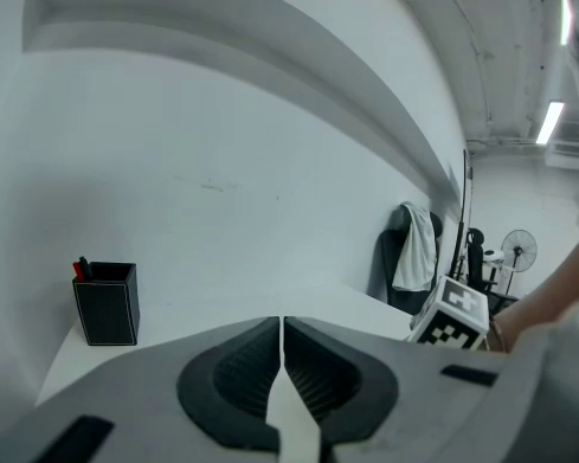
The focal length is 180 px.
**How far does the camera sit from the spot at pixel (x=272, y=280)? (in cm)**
Close to 51.2 cm.

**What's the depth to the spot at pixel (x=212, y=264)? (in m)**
0.403 m from the camera.

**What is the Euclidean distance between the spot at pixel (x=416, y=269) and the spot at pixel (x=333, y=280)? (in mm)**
Somewhere around 446 mm.

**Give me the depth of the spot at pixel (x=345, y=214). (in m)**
It's 0.656 m away.

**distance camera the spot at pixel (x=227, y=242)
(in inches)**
Looks like 16.4 in.

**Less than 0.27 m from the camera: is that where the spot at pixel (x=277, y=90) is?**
No.

